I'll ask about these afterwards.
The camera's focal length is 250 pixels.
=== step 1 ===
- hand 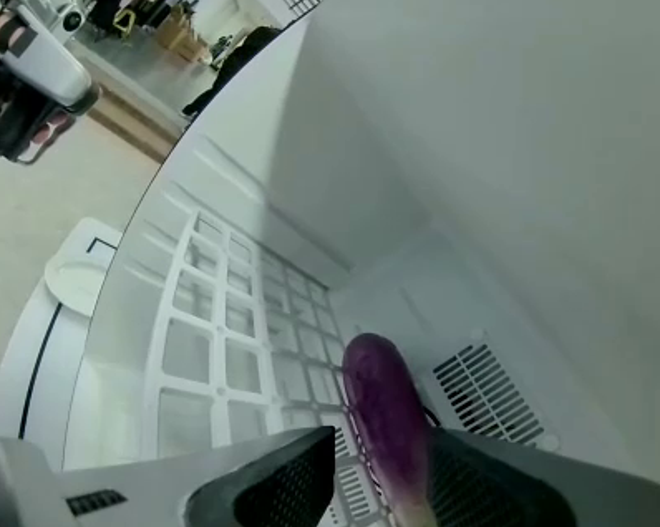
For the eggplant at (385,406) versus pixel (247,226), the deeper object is pixel (247,226).
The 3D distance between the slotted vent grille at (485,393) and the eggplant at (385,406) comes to 7.3 cm.
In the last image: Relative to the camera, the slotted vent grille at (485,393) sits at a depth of 13.3 cm.
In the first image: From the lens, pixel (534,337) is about 12.4 cm away.
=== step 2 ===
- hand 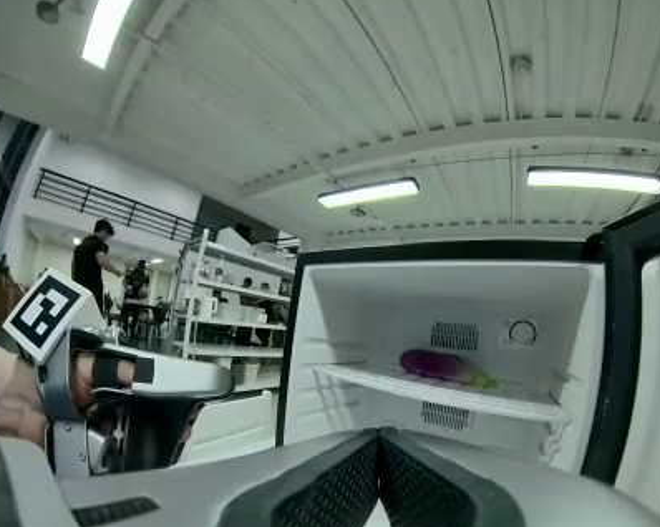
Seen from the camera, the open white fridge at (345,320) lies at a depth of 44.4 cm.
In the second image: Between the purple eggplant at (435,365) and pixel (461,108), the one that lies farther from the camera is pixel (461,108).
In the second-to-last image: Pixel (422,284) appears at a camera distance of 21.0 cm.
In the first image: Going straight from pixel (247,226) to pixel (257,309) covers 7.7 cm.
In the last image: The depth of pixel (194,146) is 281.3 cm.
